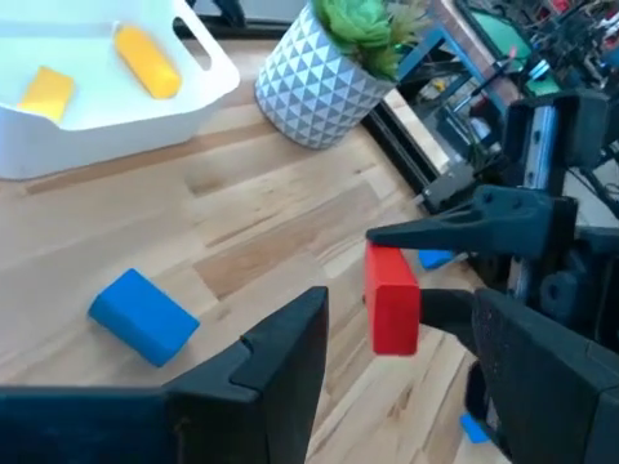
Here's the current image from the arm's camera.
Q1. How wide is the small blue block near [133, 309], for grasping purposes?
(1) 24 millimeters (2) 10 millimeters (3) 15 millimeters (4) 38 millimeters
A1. (4) 38 millimeters

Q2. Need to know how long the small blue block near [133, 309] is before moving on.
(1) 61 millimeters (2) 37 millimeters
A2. (1) 61 millimeters

